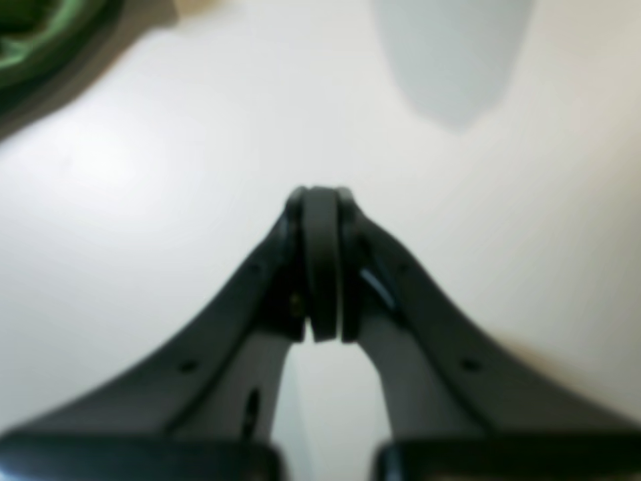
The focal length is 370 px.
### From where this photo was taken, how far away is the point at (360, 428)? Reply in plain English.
That's 17.9 cm.

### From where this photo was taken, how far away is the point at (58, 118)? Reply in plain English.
That's 20.7 cm.

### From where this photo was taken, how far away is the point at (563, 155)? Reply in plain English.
That's 20.3 cm.

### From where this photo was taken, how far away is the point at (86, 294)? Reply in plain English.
That's 18.9 cm.

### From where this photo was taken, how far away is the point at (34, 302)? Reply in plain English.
That's 18.9 cm.

